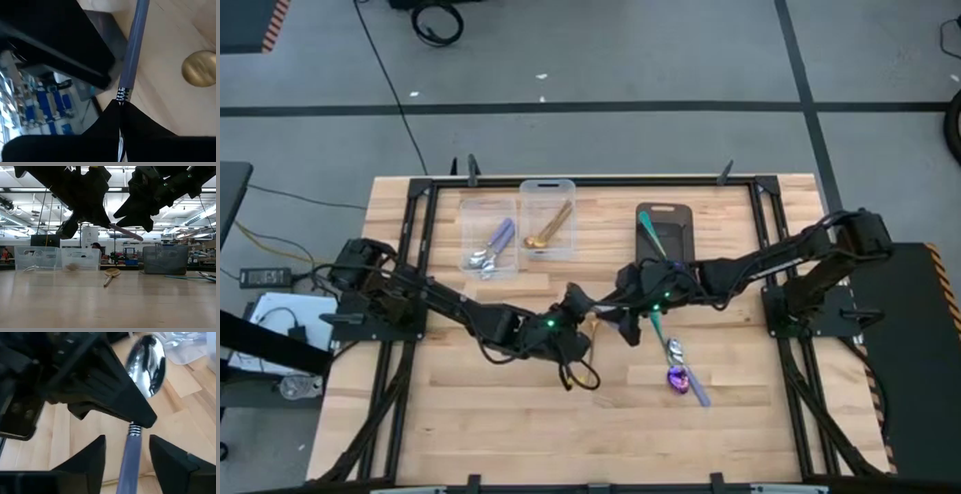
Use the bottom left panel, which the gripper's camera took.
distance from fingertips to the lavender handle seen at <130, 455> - 1.2 centimetres
